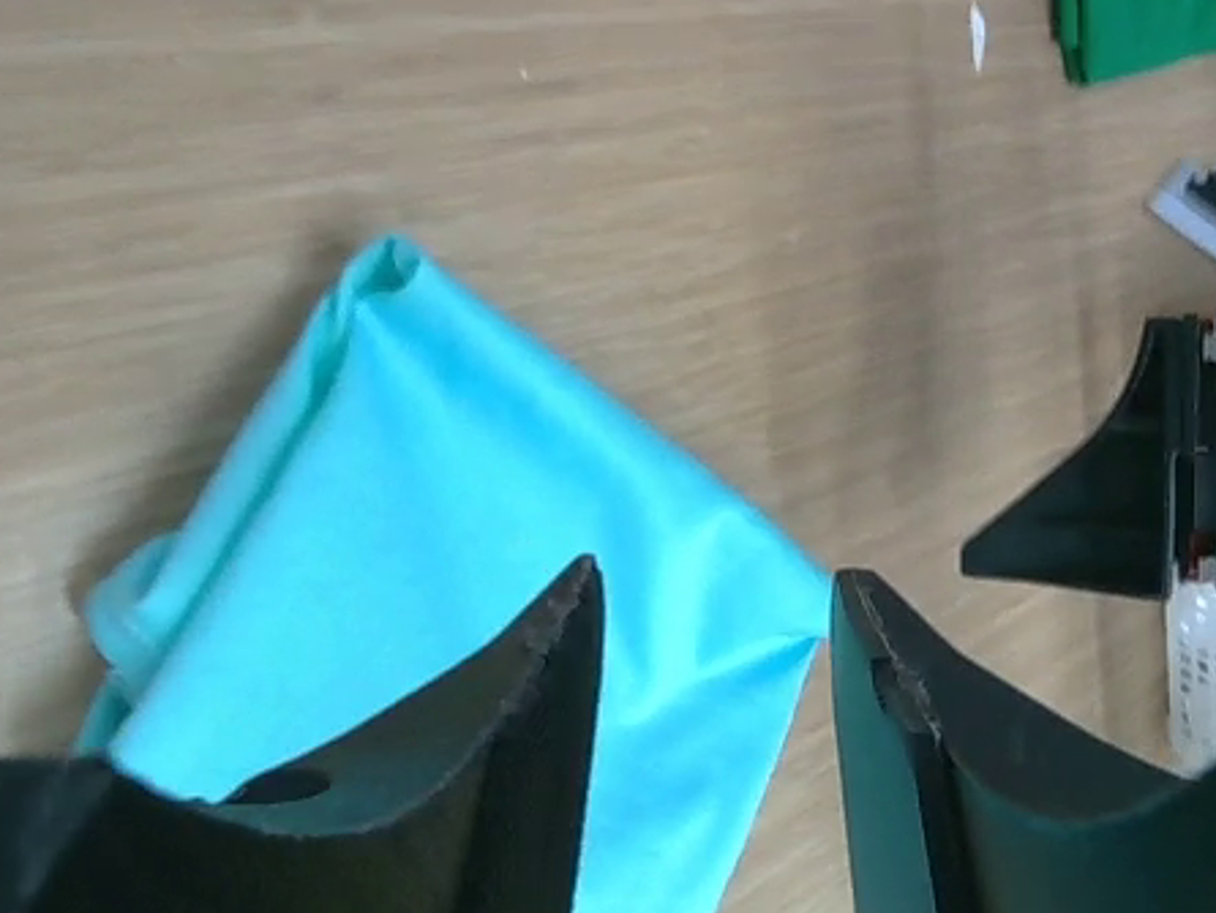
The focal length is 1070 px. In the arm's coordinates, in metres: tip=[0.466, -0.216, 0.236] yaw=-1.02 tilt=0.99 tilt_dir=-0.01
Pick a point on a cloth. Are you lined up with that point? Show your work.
Cloth: at (426, 461)
Going straight down, the gripper lands at: (292, 461)
Error right in the image ~ 0.040 m
Error up in the image ~ -0.004 m
Image right, in the arm's axes = (cos(yaw), sin(yaw)) = (cos(-1.02), sin(-1.02)) = (0.523, -0.852)
Image up, in the arm's axes = (-sin(yaw), cos(yaw)) = (0.852, 0.523)
Move = error right * image right + error up * image up = 0.040 * (0.523, -0.852) + (-0.004) * (0.852, 0.523) = (0.018, -0.036) m
Goal = tip + move = (0.466, -0.216) + (0.018, -0.036) = (0.484, -0.252) m
Distance to move = sqrt(0.018**2 + (-0.036)**2) = 0.040 m
Lined up (within 0.02 m)? 0.040 >= 0.02, so no
